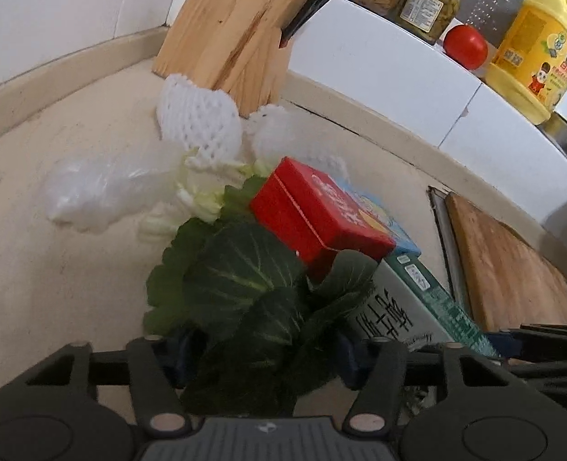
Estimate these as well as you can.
Depth check: which is nearer the camera, the point at column 259, row 83 or the point at column 393, row 239?
Answer:
the point at column 393, row 239
Depth check: which is nearer the camera, the point at column 18, row 383 or the point at column 286, row 224?
Answer:
the point at column 18, row 383
Depth check: which is nearer the camera, the point at column 304, row 114 or the point at column 280, row 215?
Answer:
the point at column 280, row 215
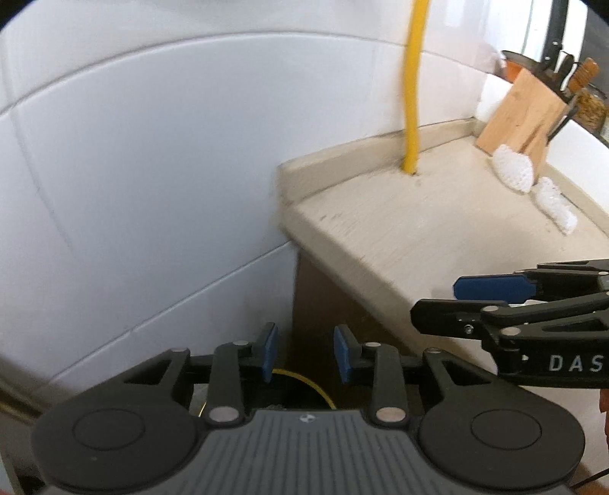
Depth check: which is nearer the camera, the point at column 472, row 60 or the point at column 459, row 272?
Answer:
the point at column 459, row 272
Depth check: which is nearer the camera, the point at column 191, row 75 or the point at column 494, row 322?
Answer:
the point at column 494, row 322
Depth check: which is nearer the camera, the point at column 518, row 186 or the point at column 290, row 55?
Answer:
the point at column 290, row 55
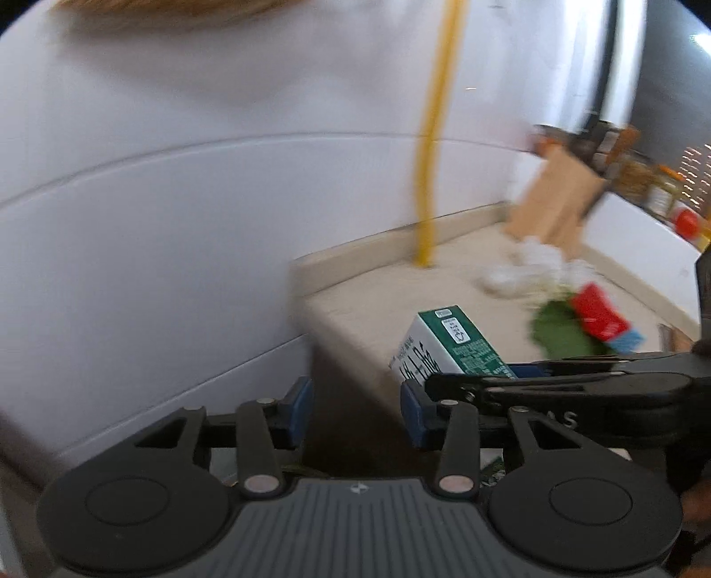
Depth check: which is nearer the camera, the point at column 193, row 258 or the point at column 308, row 191?
Answer:
the point at column 193, row 258
Depth check: which is nearer the camera, the point at column 356, row 178 or the point at column 77, row 342?
Answer:
the point at column 77, row 342
Depth check: which is nearer the camera, the point at column 501, row 298 or the point at column 463, row 189?
Answer:
the point at column 501, row 298
